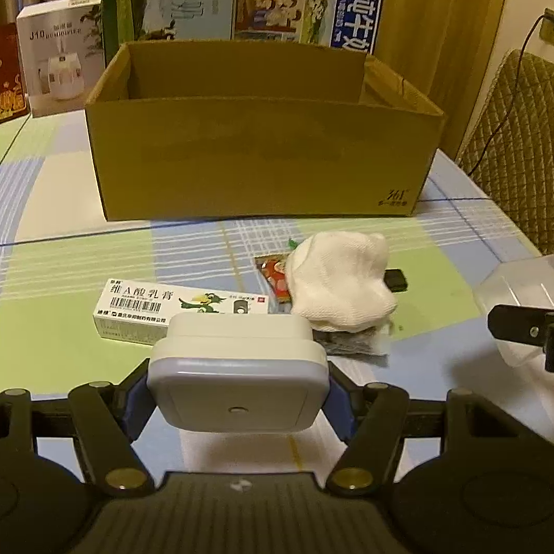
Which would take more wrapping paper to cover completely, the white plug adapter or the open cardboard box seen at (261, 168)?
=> The open cardboard box
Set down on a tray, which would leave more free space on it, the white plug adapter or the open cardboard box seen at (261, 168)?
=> The white plug adapter
